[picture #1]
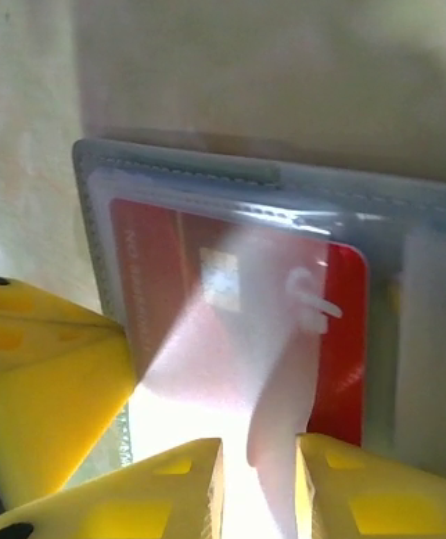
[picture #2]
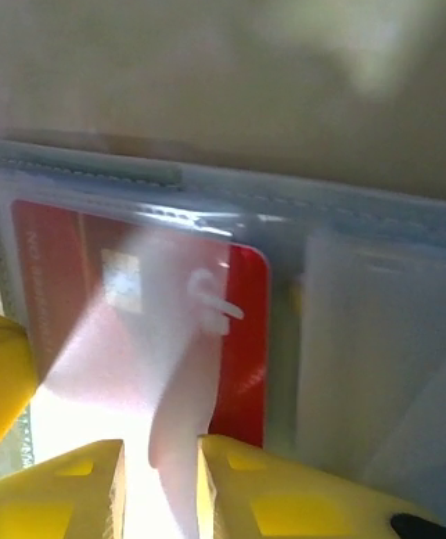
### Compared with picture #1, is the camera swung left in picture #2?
no

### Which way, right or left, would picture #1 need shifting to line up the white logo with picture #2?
left

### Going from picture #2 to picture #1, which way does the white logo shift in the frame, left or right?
right

